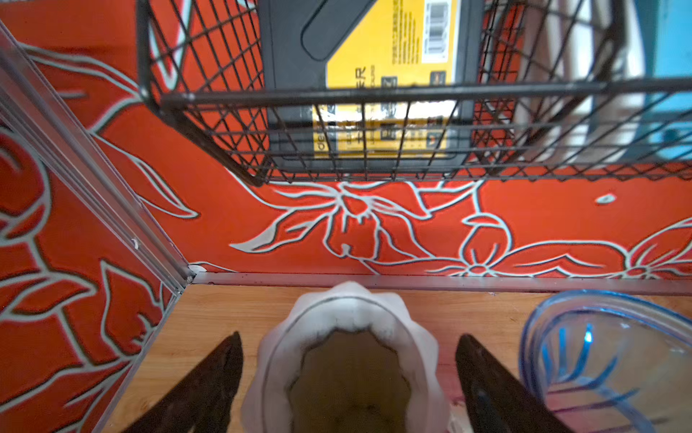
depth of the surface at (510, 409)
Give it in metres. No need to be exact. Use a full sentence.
The camera is separated from the surface at (510, 409) by 0.06 metres.

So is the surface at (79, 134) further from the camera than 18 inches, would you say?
No.

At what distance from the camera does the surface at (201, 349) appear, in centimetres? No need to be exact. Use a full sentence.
Seen from the camera, the surface at (201, 349) lies at a depth of 33 centimetres.

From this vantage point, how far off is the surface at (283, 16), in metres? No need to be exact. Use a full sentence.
From the viewpoint of this photo, the surface at (283, 16) is 0.10 metres away.

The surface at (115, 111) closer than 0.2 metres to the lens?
No.

